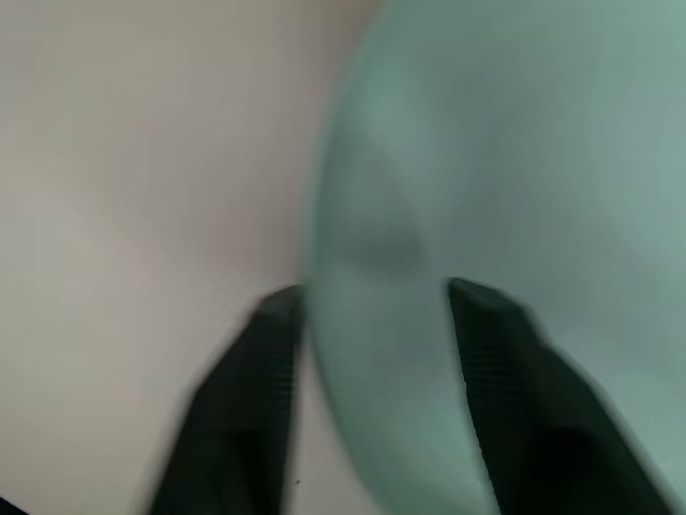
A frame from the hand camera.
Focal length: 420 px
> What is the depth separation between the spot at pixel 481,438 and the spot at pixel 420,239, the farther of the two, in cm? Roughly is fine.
3
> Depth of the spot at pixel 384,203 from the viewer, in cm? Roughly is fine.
10
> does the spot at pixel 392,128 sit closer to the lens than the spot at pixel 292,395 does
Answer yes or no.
No.
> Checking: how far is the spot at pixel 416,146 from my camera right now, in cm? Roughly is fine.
10
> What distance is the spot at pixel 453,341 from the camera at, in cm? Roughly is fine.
9
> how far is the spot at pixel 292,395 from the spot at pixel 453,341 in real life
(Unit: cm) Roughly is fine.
4
